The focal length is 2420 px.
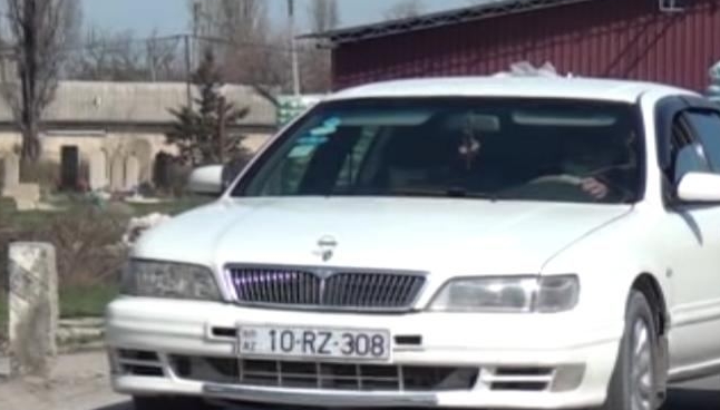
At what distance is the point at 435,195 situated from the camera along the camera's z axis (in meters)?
10.5

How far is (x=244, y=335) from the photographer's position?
9539 mm

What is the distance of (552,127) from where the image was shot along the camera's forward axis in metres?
10.9

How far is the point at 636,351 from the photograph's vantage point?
991 centimetres

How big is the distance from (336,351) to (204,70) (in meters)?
56.9

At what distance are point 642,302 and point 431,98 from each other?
5.39 ft

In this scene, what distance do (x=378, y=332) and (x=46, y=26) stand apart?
167ft

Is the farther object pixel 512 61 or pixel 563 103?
pixel 512 61

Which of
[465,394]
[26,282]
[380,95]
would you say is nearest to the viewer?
[465,394]

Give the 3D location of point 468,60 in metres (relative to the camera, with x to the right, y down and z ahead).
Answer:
(2.02, -2.69, 44.95)

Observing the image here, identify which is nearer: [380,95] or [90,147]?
[380,95]

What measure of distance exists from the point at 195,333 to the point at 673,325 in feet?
7.13

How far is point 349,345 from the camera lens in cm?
938

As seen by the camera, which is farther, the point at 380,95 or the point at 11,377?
the point at 11,377

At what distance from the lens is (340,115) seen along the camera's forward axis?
11.2 meters

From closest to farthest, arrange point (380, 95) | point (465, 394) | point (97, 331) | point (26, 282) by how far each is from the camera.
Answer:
point (465, 394), point (380, 95), point (26, 282), point (97, 331)

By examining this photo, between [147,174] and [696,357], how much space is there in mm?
48200

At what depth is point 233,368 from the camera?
9658 mm

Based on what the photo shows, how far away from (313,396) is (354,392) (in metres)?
0.17

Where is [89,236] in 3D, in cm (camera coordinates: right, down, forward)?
(-282, 33, 2527)

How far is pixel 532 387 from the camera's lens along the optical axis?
9429 millimetres

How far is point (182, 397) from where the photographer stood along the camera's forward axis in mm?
9984

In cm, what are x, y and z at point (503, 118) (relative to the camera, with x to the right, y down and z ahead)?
(65, -39, 1091)
